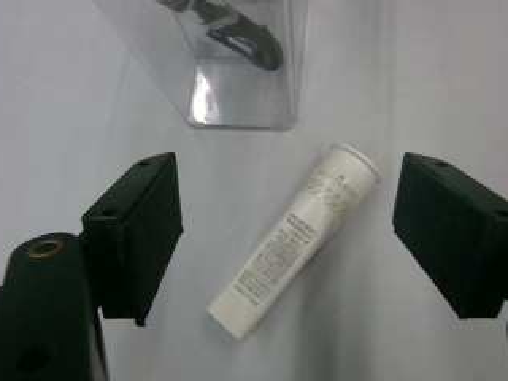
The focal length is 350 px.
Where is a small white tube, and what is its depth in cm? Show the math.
Location: (296, 238)
Endpoints: (223, 326), (362, 155)
Size in the image = sqrt((362 - 223)**2 + (326 - 155)**2) = 220 px
True size ~ 8.9 cm
Distance = focal length * true size / size in the image = 350 * 8.9 / 220 = 14.2 cm
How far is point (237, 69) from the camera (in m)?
0.130
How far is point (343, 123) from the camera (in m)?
0.174
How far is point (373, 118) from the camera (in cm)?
17.2
